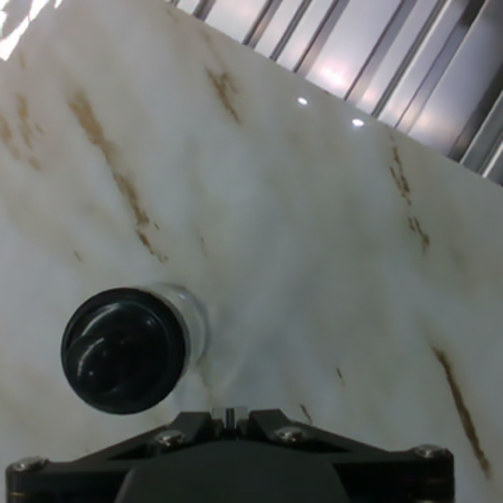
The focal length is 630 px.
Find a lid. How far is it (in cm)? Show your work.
Position in the image: (123, 334)
Opposite edges: (123, 288), (123, 414)
Apparent size = 414 − 288 = 126 px
Actual size ≈ 6.3 cm
Depth = focal length × actual size ÷ apparent size = 630 × 6.3 ÷ 126 = 31.5 cm
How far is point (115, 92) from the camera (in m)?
0.44
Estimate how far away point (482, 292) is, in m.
0.42
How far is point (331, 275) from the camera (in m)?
0.43
